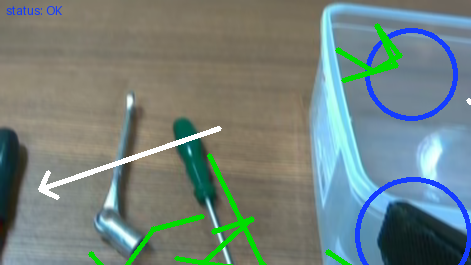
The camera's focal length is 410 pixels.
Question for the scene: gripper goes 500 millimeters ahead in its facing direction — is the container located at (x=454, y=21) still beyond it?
no
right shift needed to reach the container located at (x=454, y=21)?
yes
